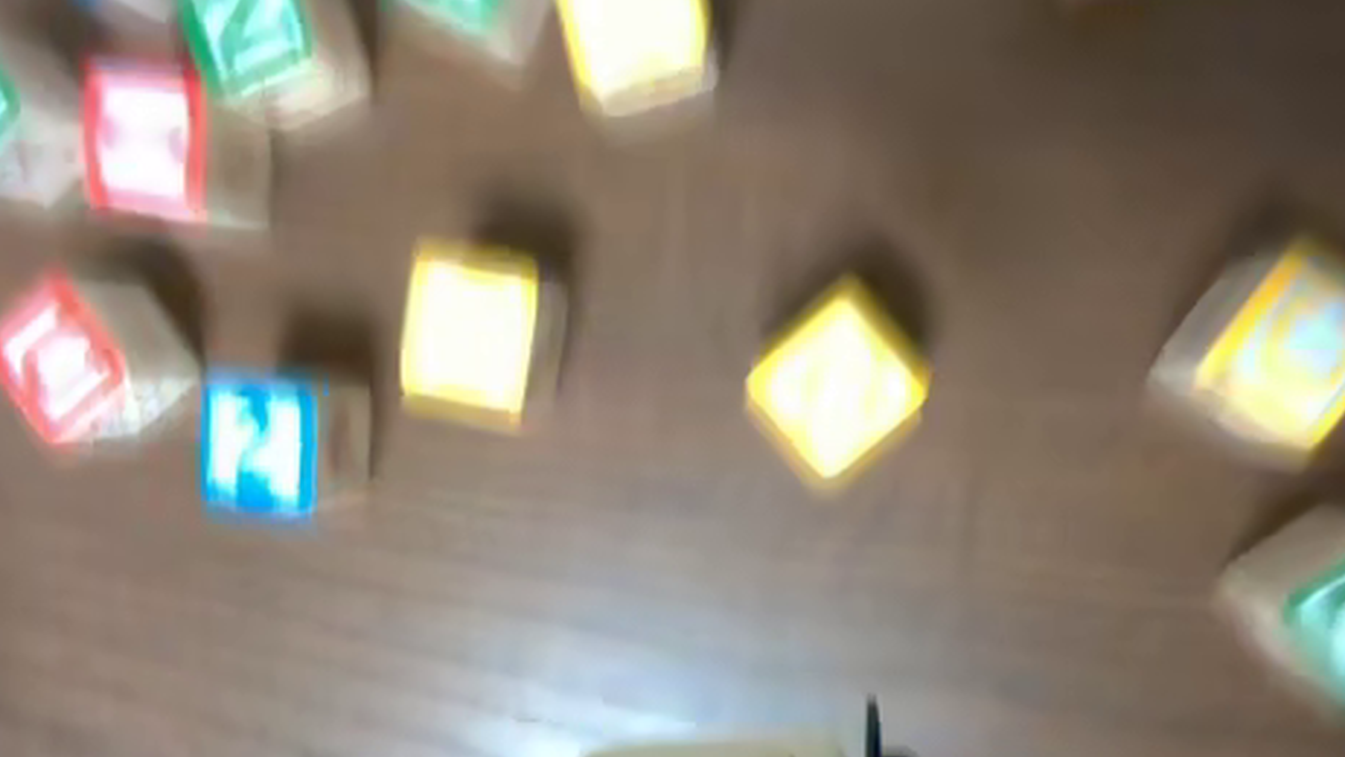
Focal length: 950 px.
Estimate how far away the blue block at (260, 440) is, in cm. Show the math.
True size ≈ 3.4 cm
Opposite edges: (260, 377), (260, 516)
Size in the image = 516 - 377 = 139 px
Distance from the camera = focal length × true size / size in the image = 950 × 3.4 / 139 = 23.2 cm
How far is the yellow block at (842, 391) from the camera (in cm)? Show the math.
True size ≈ 3.2 cm
Opposite edges: (793, 334), (886, 442)
Size in the image = √((886 - 793)² + (442 - 334)²) = 143 px
Distance from the camera = focal length × true size / size in the image = 950 × 3.2 / 143 = 21.3 cm
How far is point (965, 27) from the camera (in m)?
0.223
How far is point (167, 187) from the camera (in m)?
0.221
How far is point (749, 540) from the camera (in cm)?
24.7
